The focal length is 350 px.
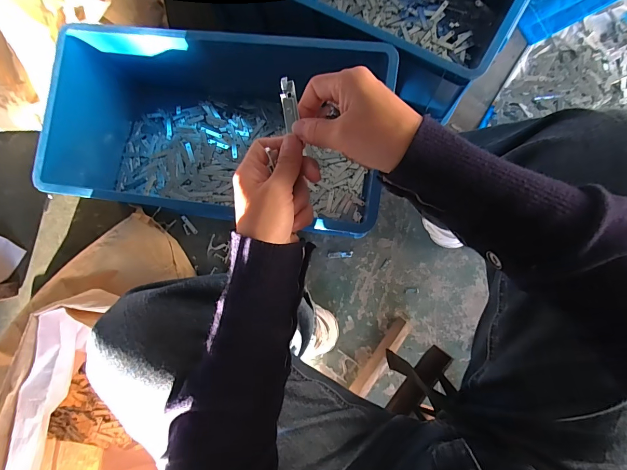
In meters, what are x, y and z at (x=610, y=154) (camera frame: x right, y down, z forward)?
(0.208, -0.057, 0.244)

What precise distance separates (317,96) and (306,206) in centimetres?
8.4

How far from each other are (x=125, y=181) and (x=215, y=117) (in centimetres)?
24.8

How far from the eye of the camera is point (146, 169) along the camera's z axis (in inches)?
30.76

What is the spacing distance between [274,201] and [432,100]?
21.39 inches

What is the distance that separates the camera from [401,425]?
386 mm

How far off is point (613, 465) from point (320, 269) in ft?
1.71

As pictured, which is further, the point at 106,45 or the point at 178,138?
the point at 178,138

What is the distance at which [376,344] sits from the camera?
718 mm

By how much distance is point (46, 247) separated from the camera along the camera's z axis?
831mm

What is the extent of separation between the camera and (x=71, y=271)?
689mm

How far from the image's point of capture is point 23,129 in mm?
837

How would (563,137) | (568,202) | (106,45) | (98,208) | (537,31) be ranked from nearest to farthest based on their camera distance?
(568,202), (563,137), (106,45), (537,31), (98,208)

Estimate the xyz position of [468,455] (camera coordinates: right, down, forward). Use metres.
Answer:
(0.138, 0.196, 0.308)

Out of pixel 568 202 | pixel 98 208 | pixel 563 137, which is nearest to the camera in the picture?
pixel 568 202

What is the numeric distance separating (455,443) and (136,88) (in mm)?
885

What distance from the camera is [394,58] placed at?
0.54 meters

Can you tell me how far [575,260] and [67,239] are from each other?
0.97 m

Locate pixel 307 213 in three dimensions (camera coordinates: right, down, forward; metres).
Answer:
(-0.005, -0.017, 0.285)

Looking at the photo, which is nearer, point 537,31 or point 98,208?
point 537,31

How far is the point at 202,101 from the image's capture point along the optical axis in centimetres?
79.6

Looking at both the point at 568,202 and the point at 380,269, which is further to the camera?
the point at 380,269

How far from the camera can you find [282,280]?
254 mm
